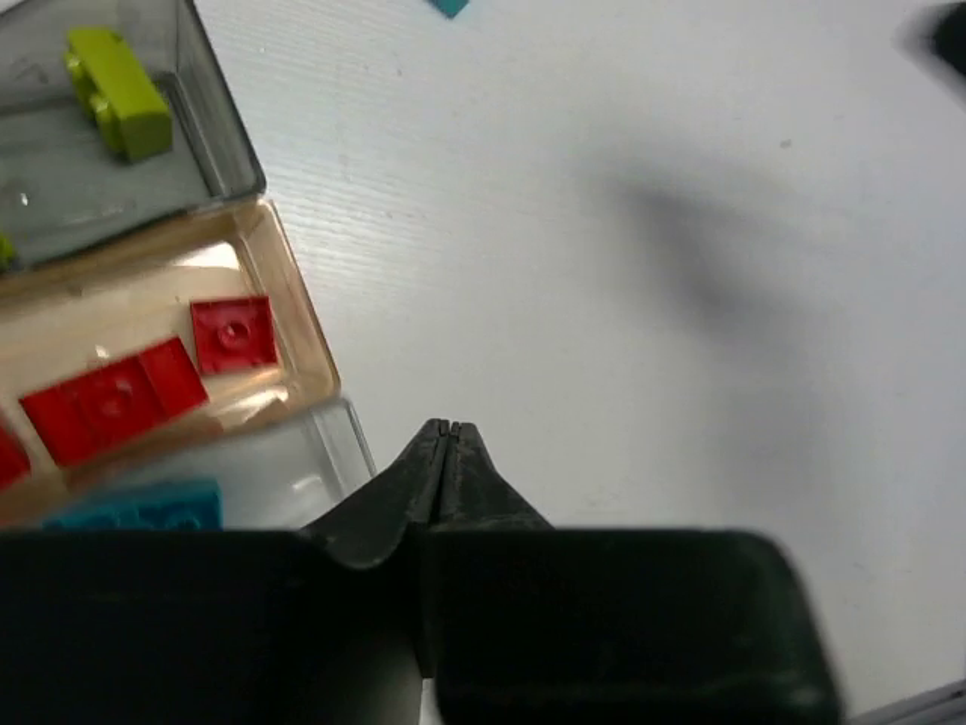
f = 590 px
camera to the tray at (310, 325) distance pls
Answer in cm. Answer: Depth: 22.7 centimetres.
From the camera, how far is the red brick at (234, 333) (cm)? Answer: I'd estimate 25.3 centimetres.
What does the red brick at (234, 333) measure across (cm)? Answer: It's about 3.1 centimetres across.
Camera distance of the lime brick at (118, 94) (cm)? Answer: Approximately 20.5 centimetres.
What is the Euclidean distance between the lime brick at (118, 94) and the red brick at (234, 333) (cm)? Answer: ~9.7 centimetres
